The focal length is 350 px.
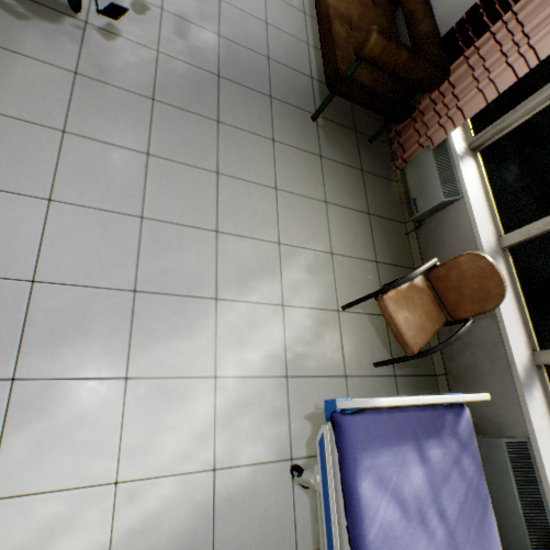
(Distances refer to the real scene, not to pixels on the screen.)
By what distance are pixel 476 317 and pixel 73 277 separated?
287 cm

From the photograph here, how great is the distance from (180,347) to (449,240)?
245 centimetres

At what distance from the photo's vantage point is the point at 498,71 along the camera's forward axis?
2.70m

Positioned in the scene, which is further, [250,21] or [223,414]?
[250,21]

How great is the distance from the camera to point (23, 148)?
2097 millimetres

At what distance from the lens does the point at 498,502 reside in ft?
7.68

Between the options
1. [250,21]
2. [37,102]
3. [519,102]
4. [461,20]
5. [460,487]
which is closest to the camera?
[460,487]

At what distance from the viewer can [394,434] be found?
1.86 metres

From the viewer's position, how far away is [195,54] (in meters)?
3.01

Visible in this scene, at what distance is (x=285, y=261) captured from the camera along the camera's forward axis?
2.70 meters

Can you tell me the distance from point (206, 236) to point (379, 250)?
164 centimetres

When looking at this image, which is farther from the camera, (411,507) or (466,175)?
(466,175)

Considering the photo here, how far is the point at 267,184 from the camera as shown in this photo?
9.44 feet

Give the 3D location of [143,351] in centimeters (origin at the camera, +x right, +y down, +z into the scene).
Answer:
(-75, 44, 201)

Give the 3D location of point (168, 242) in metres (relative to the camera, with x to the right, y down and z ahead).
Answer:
(-0.69, -0.21, 2.31)

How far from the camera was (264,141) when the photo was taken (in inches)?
119

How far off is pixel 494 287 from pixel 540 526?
1531mm

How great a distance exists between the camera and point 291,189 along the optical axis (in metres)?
2.99

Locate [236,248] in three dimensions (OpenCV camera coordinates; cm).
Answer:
(-27, -19, 253)

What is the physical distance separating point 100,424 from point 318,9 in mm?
3872

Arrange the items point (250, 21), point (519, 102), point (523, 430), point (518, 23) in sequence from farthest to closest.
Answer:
point (250, 21) > point (519, 102) > point (518, 23) > point (523, 430)

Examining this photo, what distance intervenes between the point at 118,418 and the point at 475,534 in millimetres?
2019

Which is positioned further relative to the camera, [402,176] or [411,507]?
[402,176]
